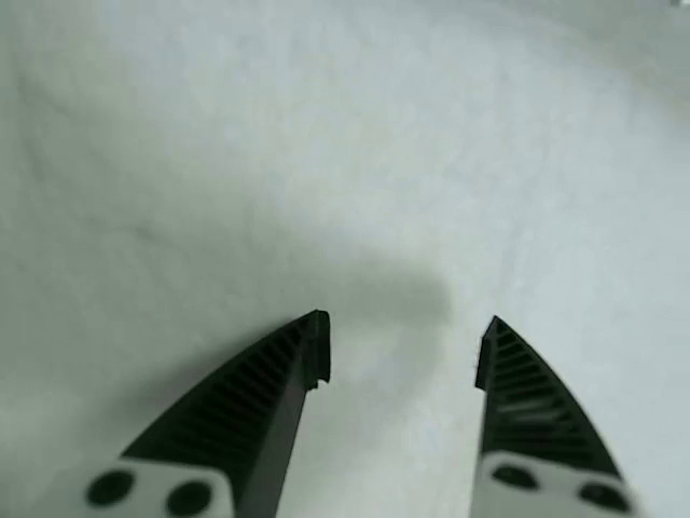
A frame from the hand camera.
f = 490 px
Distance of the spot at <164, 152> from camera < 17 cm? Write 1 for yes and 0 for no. 1
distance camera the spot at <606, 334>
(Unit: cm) about 14.6 cm
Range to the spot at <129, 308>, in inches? about 4.8 in
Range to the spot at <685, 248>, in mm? about 151 mm
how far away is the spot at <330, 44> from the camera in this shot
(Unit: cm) about 12.9 cm
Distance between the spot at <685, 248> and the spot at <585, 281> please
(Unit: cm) about 3.6 cm
